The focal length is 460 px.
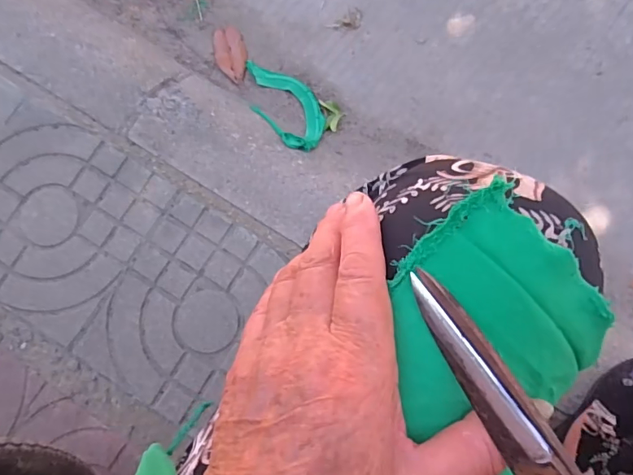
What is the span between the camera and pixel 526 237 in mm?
179

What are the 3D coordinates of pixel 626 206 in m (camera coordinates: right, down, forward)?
(0.531, -0.054, 0.784)

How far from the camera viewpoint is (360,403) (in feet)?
0.529

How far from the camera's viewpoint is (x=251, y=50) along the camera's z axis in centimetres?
81.9

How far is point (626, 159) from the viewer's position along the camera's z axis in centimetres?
78.4

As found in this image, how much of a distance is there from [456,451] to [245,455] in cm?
7.8

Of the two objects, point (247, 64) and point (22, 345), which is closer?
point (22, 345)

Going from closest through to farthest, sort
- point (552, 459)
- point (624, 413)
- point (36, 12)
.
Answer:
point (552, 459) < point (624, 413) < point (36, 12)

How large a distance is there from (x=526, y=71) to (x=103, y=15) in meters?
0.754

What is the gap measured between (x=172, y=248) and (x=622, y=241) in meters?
0.744

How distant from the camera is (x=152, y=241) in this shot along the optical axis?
0.704 m

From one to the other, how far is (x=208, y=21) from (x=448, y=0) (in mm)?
432

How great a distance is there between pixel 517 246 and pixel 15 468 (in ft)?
1.595

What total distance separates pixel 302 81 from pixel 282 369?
71.0 cm

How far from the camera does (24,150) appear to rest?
0.724 metres

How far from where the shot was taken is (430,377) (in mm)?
182

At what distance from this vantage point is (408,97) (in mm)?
802

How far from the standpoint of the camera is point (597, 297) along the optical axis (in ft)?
0.607

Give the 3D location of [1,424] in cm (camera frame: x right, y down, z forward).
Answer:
(-44.6, 26.6, 66.0)

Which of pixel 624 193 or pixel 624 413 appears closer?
pixel 624 413

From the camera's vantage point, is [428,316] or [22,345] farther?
[22,345]

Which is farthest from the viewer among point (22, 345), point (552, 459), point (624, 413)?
point (22, 345)

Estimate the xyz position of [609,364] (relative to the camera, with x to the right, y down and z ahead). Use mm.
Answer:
(430, 187, 673)
